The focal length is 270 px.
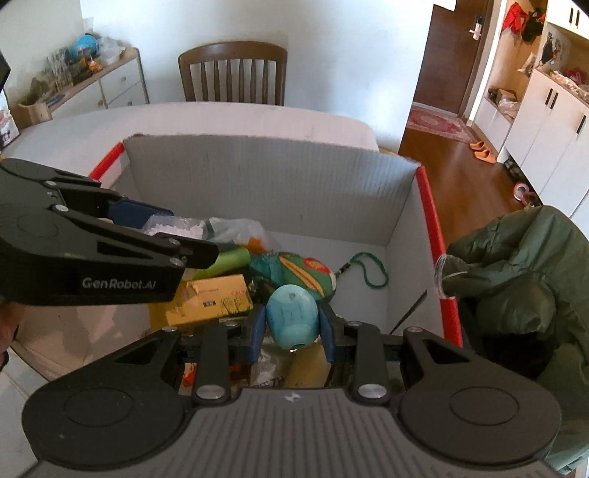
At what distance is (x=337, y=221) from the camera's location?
0.264 metres

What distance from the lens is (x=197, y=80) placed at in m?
0.966

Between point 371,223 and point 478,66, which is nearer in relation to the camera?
point 371,223

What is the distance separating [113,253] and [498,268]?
1.927 ft

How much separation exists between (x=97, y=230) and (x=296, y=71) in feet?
3.855

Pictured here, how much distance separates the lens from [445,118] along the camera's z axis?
2.239 meters

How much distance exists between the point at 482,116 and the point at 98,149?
9.614 ft

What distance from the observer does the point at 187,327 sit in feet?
0.582

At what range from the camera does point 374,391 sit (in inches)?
2.21

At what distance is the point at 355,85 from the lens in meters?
1.014

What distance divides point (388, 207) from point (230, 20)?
1128 mm

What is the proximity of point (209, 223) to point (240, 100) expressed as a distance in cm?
103.9

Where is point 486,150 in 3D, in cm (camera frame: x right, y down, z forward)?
(166.2, -81.2, 183.2)

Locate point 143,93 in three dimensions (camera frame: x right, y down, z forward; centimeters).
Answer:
(-75.0, -76.8, 108.8)

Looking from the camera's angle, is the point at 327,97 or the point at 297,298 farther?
the point at 327,97

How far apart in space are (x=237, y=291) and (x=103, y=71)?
123.2 centimetres

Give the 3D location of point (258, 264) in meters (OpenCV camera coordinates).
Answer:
(-0.027, 0.015, 0.220)

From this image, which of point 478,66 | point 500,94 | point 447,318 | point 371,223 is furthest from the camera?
point 478,66

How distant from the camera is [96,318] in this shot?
0.693ft

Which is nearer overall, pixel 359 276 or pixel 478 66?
pixel 359 276

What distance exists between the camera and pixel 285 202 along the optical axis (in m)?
0.256

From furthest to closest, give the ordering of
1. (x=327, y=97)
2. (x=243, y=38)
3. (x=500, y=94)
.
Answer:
(x=500, y=94) > (x=327, y=97) > (x=243, y=38)

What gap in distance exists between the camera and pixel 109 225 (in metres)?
0.102
